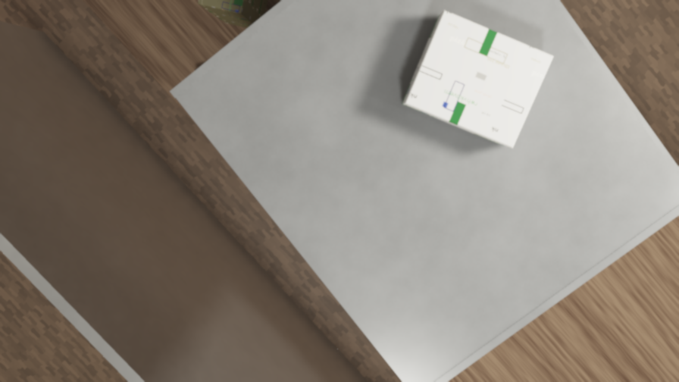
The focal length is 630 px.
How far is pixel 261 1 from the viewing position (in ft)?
3.502

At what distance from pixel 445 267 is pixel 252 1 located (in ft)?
2.114

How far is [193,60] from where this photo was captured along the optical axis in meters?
1.146

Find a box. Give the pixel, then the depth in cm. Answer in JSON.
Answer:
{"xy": [477, 79], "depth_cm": 46.1}

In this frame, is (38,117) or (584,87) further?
(38,117)

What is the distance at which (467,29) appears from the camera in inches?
17.95

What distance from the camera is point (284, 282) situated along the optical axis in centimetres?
200.0

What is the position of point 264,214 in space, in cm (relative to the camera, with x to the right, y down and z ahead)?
(-23.4, 7.3, 197.3)

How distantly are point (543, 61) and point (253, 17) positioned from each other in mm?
669

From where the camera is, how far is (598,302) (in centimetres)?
119.4

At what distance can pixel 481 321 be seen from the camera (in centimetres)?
51.4

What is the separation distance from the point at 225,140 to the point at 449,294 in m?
0.219

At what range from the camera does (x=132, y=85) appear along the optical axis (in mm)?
1926

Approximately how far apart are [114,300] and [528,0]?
0.907 metres

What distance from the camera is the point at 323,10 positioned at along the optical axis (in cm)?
48.4

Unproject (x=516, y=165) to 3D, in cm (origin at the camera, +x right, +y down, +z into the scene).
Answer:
(14.0, -2.0, 49.7)

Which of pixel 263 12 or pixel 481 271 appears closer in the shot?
pixel 481 271
